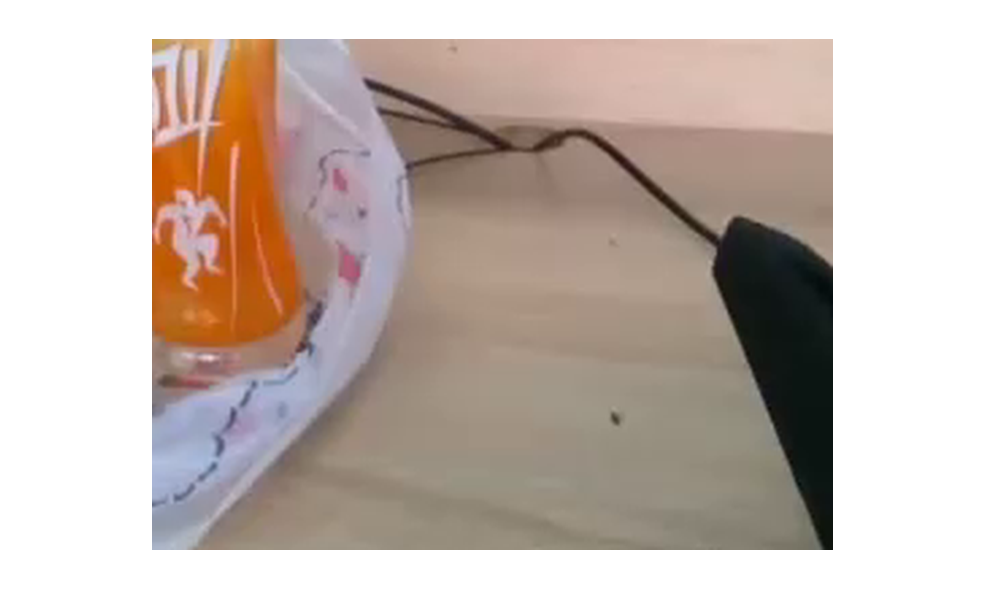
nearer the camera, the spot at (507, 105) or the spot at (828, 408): The spot at (828, 408).
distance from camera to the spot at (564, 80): 61.6 cm.
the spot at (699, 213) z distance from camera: 51.3 cm.
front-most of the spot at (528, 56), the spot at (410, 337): The spot at (410, 337).
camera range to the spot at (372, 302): 33.4 cm.
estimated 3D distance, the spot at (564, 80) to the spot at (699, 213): 15.6 cm.
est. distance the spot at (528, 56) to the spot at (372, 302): 32.6 cm.
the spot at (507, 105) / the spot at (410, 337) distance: 28.5 cm.
